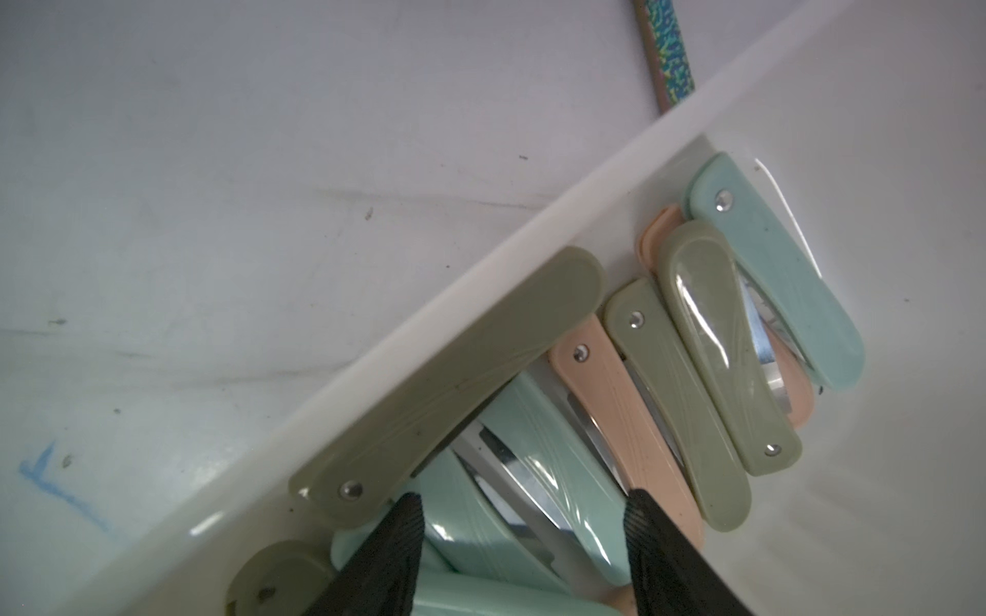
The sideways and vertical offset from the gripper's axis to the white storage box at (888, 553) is 12.8 cm to the right and 3.4 cm down.
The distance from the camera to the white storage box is 11.7 cm.
